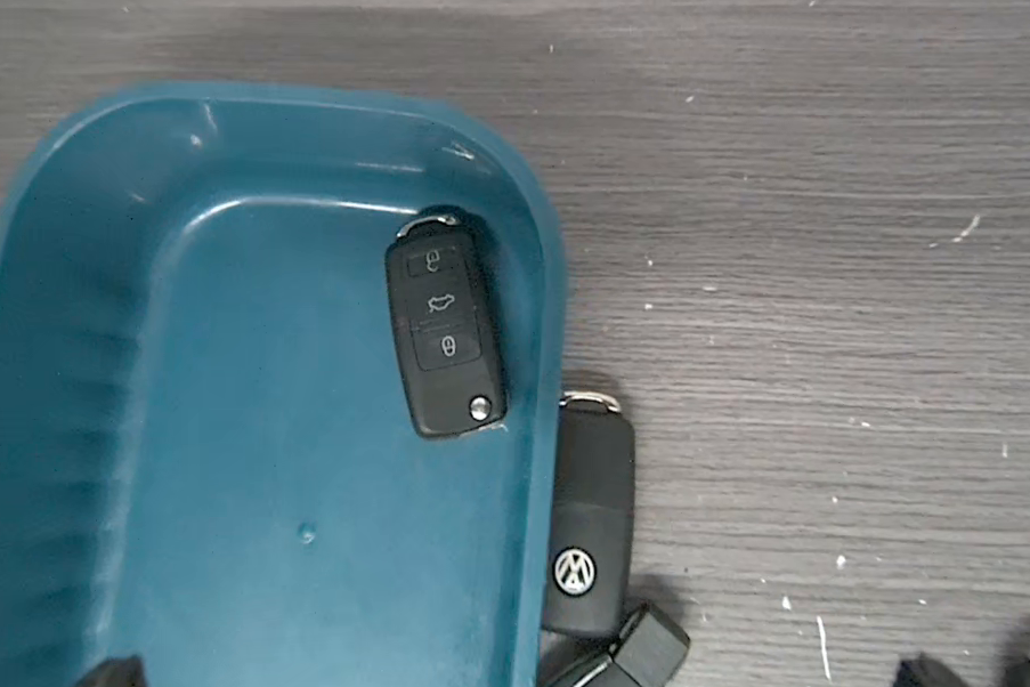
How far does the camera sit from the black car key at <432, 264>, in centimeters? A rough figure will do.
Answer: 25 centimeters
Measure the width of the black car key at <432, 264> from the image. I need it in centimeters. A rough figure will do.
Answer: 3 centimeters
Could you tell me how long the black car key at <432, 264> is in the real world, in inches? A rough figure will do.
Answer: 3 inches
